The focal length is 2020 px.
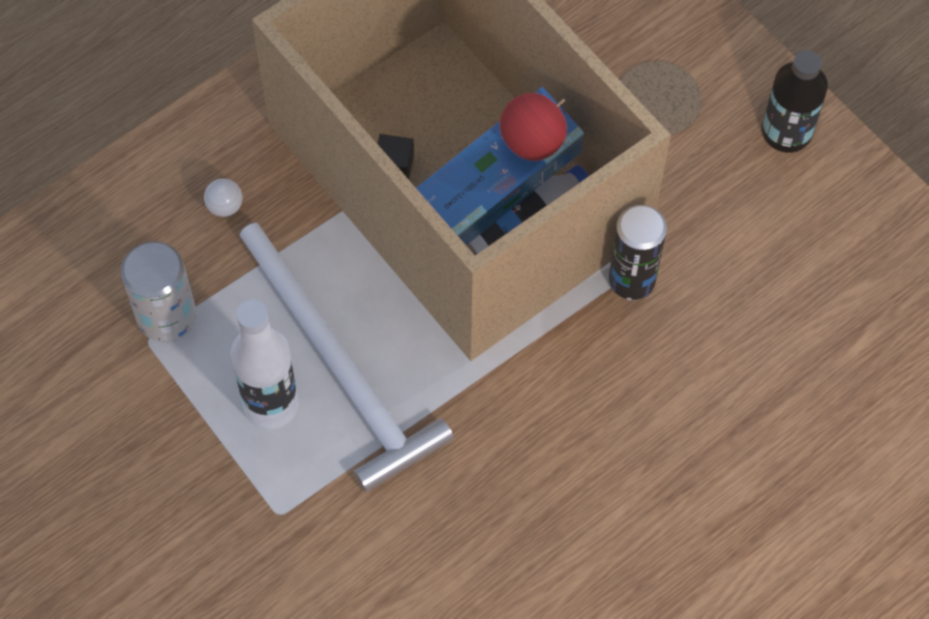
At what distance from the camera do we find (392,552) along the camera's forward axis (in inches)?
83.59

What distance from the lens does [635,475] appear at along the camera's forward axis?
7.091 ft

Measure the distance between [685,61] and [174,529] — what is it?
81.2 cm

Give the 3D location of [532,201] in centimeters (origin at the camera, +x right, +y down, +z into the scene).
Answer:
(7.5, -11.9, 223.0)

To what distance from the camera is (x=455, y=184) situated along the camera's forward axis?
216.0 cm

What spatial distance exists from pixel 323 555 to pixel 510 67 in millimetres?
602

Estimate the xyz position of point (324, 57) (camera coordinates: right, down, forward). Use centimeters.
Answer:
(-15.8, -28.4, 227.9)

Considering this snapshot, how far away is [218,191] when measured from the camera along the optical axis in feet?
7.41

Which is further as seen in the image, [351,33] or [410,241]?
[351,33]

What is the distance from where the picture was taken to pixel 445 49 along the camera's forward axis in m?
2.38

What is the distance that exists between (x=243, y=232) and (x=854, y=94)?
4.072 ft

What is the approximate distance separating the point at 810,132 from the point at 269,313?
0.65 metres

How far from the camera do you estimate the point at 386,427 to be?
2156 mm

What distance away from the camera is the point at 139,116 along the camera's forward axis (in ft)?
10.18

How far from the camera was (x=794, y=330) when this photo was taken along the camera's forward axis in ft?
7.33

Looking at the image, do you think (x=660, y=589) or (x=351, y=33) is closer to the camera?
(x=660, y=589)
